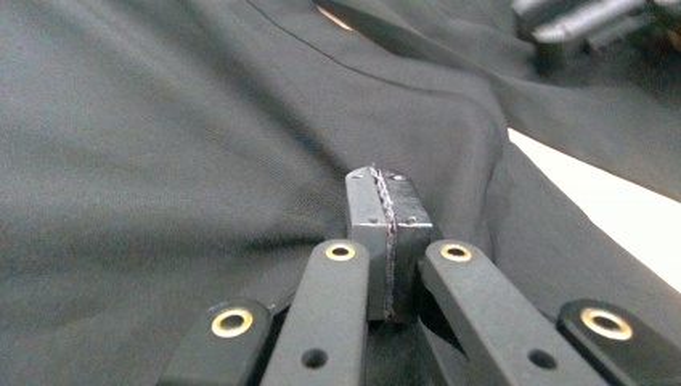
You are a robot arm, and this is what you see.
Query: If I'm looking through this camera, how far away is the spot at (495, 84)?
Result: 18.0 cm.
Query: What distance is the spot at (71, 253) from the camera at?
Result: 10.1 cm.
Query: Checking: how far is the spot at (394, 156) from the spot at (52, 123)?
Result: 13.6 cm.
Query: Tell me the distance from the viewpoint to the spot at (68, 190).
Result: 11.3 cm.
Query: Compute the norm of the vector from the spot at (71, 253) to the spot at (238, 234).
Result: 4.7 cm.
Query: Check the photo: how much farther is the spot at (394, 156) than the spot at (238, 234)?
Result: 3.7 cm.
